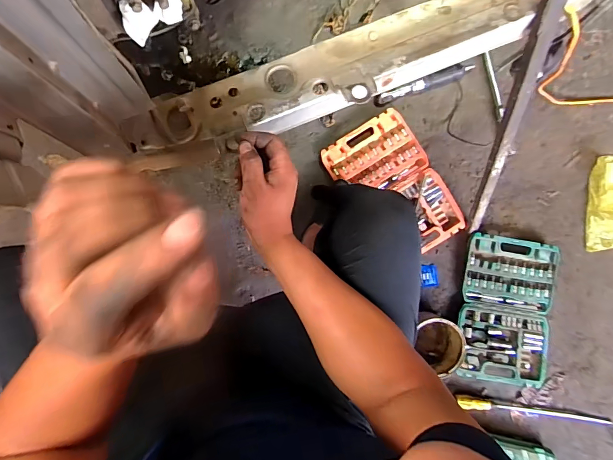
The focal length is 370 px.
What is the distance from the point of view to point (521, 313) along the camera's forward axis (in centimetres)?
105.8

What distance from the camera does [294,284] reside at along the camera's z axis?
46.8cm

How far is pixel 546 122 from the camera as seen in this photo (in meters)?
1.118

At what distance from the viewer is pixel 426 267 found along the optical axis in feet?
3.509

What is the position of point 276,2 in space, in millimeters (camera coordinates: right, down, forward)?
(-89, -671, 1092)

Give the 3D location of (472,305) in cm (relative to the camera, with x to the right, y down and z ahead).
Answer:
(46.2, 21.1, 105.4)

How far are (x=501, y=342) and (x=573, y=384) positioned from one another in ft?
0.829

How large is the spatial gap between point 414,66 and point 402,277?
1.018ft

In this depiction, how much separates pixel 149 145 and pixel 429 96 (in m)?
0.829

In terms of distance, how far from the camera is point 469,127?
1.119m

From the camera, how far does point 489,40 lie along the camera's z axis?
576mm

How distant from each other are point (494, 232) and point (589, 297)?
0.332m

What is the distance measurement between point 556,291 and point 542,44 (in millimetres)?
791

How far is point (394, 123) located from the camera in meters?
1.047

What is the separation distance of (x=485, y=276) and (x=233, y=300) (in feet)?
2.328

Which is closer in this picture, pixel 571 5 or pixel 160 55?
pixel 571 5

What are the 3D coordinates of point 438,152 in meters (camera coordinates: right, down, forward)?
(0.381, -0.225, 1.092)

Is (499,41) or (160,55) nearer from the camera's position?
(499,41)

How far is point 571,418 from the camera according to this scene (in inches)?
42.03

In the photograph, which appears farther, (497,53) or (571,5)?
(497,53)

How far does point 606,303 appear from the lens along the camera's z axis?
110.4 cm
